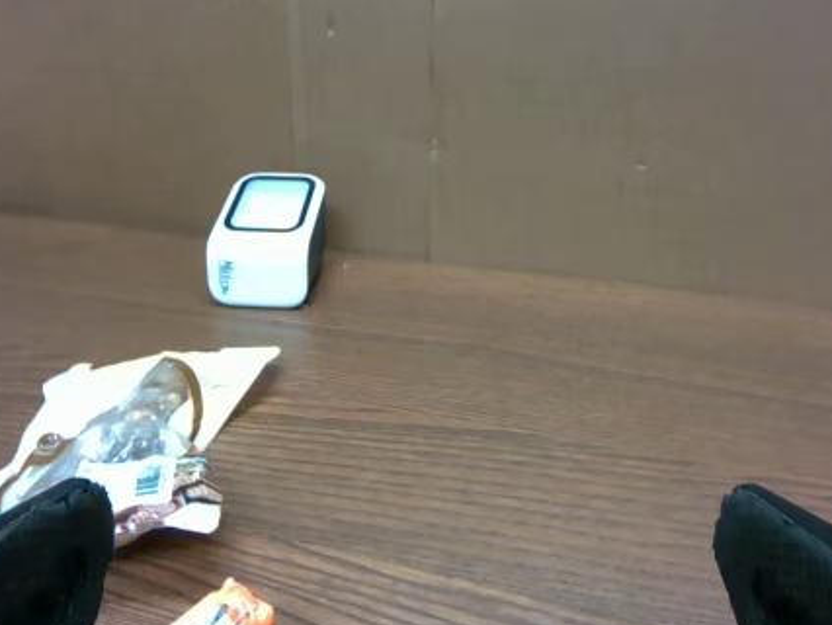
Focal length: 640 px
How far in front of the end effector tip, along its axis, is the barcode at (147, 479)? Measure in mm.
169 millimetres

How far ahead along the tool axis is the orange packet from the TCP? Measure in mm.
91 millimetres

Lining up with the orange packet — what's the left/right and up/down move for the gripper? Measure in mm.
Left 70 millimetres and down 136 millimetres

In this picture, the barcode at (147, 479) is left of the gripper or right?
Left

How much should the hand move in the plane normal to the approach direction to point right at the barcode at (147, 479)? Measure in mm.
Left 135 millimetres and down 147 millimetres

